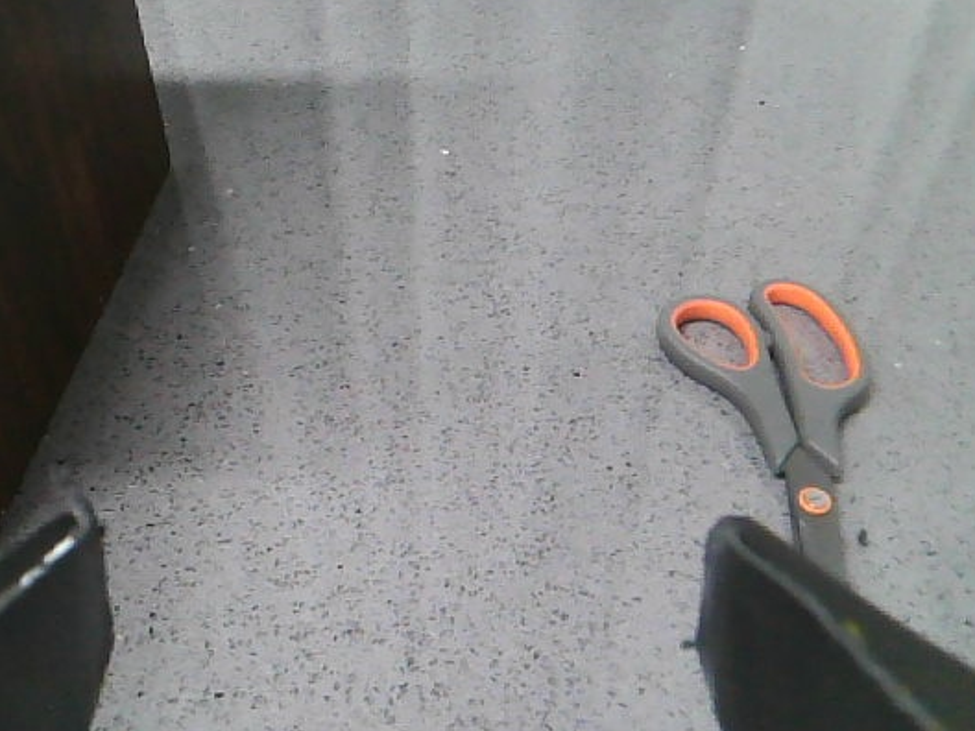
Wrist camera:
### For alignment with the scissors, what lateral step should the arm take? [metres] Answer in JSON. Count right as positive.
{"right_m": 0.144}

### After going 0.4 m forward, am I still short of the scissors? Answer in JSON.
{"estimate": false}

